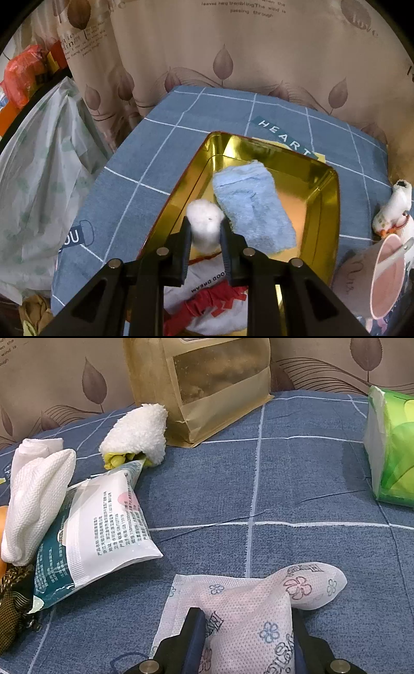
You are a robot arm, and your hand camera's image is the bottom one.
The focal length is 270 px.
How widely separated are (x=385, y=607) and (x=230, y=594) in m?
0.08

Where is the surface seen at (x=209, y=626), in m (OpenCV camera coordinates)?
(0.000, 0.051, 0.106)

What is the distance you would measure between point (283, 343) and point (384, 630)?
0.38 meters

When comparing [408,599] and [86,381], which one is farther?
[86,381]

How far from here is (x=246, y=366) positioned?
28.2 cm

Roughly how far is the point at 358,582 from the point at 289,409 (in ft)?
0.79

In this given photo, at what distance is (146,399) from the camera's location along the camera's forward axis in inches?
10.10

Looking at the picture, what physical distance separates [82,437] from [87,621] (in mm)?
320

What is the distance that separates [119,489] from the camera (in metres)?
0.17

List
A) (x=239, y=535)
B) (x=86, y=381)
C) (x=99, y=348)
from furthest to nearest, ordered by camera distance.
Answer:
(x=86, y=381), (x=99, y=348), (x=239, y=535)

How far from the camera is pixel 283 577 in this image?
10.8 cm

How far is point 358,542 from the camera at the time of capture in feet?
0.46

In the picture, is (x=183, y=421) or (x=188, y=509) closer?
(x=188, y=509)

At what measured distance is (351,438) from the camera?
0.23 metres

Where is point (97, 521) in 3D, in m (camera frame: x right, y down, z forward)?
(-0.065, 0.007, 0.150)

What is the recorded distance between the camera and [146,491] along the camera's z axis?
0.722 ft

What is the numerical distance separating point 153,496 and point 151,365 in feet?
0.42

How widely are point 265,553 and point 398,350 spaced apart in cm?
38.4

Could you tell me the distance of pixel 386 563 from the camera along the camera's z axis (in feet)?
0.41

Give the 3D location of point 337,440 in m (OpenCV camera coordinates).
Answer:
(0.123, -0.067, 0.230)

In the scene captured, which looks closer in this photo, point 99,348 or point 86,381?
point 99,348

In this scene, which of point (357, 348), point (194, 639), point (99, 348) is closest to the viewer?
point (194, 639)

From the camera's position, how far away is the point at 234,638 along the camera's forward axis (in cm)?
9.0
